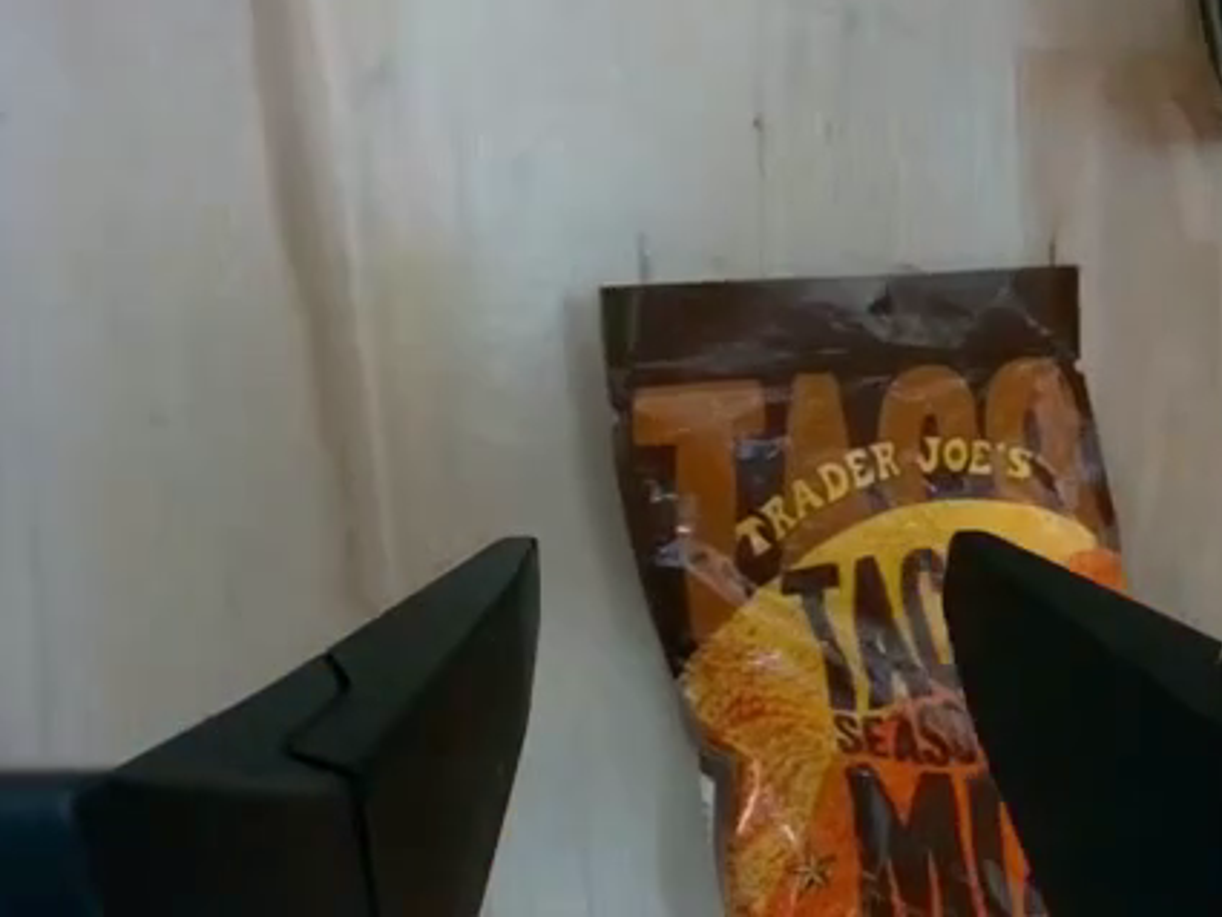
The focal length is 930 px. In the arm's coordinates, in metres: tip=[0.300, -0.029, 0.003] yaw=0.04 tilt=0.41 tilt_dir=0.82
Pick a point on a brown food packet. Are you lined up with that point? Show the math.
Brown food packet: at (858, 409)
Going straight down, the gripper lands at: (723, 554)
Error right in the image ~ 0.022 m
Error up in the image ~ 0.017 m
Image right, in the arm's axes = (cos(yaw), sin(yaw)) = (cos(0.04), sin(0.04)) = (0.999, 0.040)
Image up, in the arm's axes = (-sin(yaw), cos(yaw)) = (-0.040, 0.999)
Move = error right * image right + error up * image up = 0.022 * (0.999, 0.040) + 0.017 * (-0.040, 0.999) = (0.021, 0.018) m
New position = tip + move = (0.300, -0.029) + (0.021, 0.018) = (0.321, -0.011) m
Length of the move = sqrt(0.021**2 + 0.018**2) = 0.028 m
Lined up (within 0.02 m)? 0.028 >= 0.02, so no
